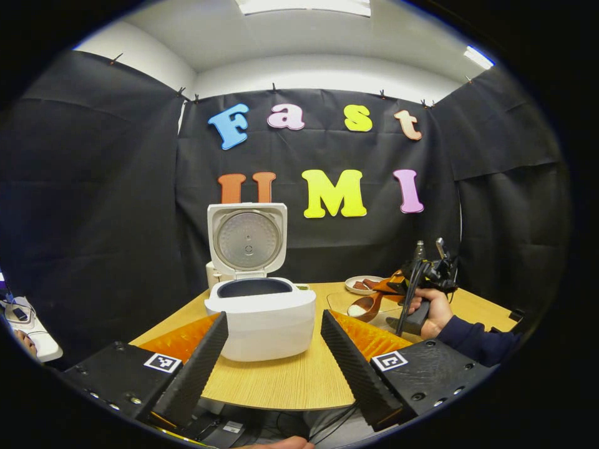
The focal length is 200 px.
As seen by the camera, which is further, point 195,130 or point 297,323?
point 195,130

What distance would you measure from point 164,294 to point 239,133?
1.092 meters

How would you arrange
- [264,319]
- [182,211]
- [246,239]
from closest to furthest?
[264,319] < [246,239] < [182,211]

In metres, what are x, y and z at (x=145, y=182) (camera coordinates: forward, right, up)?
(0.742, -0.744, 0.243)

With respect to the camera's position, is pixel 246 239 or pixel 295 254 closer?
pixel 246 239

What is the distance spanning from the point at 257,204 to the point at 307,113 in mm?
865

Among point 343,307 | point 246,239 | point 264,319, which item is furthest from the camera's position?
point 343,307

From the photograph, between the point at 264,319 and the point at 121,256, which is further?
the point at 121,256

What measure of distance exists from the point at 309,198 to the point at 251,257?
0.554m

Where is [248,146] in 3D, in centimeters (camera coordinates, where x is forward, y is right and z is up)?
(100.7, -27.4, 49.9)

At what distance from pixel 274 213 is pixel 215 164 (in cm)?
68.2

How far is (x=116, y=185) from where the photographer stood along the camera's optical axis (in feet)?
1.906

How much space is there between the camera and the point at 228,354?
31.0cm

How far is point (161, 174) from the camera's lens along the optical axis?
2.732 ft

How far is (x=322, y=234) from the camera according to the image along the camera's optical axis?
1028mm

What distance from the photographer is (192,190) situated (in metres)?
0.967

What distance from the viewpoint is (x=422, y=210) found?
3.289ft

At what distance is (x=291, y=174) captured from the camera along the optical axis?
101.9cm

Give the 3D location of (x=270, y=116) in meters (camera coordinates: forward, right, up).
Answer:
(1.008, -0.154, 0.727)

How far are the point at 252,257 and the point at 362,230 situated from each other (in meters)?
0.665

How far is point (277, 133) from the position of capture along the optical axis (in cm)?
101.2

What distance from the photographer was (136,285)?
651mm

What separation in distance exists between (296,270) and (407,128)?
1.210 metres
